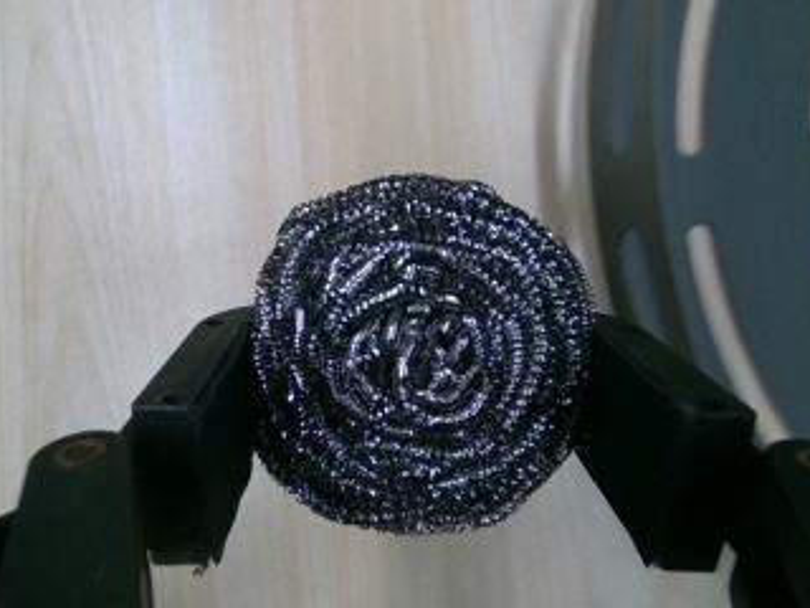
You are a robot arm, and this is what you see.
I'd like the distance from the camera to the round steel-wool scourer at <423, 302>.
approximately 2.8 inches
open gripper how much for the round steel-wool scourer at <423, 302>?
approximately 1.8 inches
